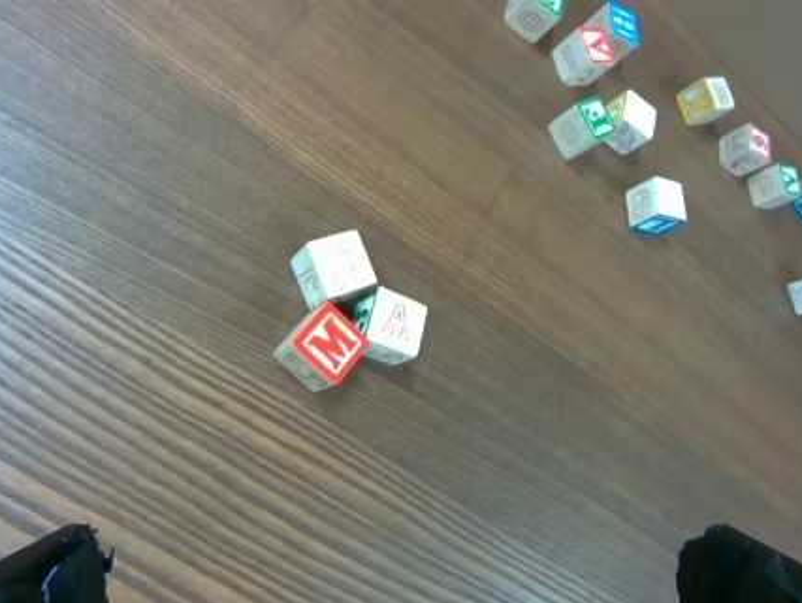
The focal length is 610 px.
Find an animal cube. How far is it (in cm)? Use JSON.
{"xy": [334, 272], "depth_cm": 30.2}
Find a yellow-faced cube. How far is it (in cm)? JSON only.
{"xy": [706, 100], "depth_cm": 50.5}
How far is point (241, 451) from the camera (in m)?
0.292
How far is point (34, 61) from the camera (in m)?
0.284
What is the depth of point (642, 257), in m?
0.457
